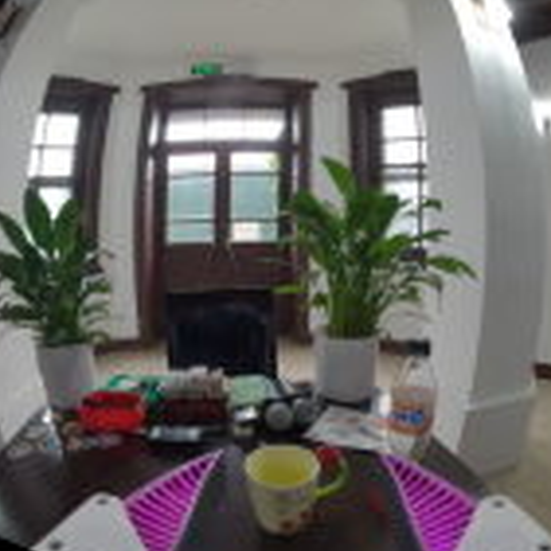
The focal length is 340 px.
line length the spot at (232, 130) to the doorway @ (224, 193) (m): 0.80
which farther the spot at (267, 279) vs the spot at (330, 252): spot at (267, 279)
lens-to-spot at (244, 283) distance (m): 4.09
